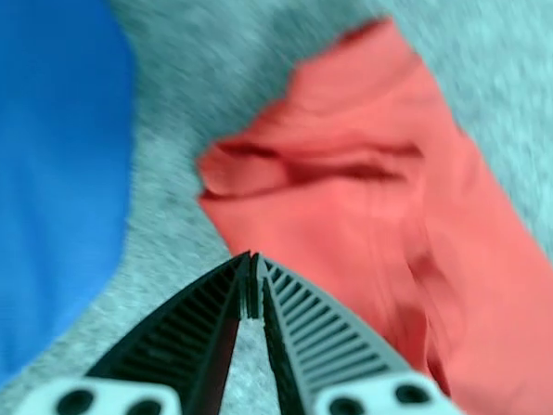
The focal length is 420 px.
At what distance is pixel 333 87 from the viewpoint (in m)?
0.158

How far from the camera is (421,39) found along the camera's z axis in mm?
198

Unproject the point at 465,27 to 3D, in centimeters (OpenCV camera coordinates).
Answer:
(9.1, -8.6, 20.4)

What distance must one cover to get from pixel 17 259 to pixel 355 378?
134mm

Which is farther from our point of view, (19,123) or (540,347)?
(540,347)

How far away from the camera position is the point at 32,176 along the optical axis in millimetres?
149

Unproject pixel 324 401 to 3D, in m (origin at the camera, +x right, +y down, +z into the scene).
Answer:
(0.008, 0.033, 0.073)

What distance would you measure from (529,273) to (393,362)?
0.521 ft

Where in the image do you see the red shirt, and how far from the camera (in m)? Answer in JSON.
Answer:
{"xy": [366, 211], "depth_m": 0.176}

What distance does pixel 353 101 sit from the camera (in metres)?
0.162

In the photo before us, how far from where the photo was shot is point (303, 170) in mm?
163

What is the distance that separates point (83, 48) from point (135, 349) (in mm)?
114

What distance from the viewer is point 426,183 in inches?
7.26

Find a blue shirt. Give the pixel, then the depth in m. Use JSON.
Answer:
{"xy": [42, 155], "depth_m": 0.148}

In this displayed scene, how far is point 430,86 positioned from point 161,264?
132 millimetres

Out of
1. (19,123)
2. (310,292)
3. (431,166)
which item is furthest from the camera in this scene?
(431,166)

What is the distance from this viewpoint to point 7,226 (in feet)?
0.494

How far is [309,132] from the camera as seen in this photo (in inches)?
6.26

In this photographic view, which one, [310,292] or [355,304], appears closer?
[310,292]
